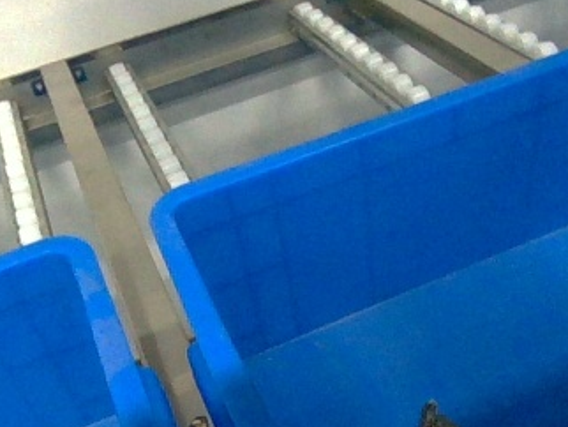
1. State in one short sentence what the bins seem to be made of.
They seem to be made of plastic.
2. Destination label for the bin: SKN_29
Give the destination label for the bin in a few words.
SKN_29
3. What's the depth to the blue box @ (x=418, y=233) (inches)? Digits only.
20.7
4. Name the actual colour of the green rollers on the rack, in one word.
White
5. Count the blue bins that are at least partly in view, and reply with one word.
Two
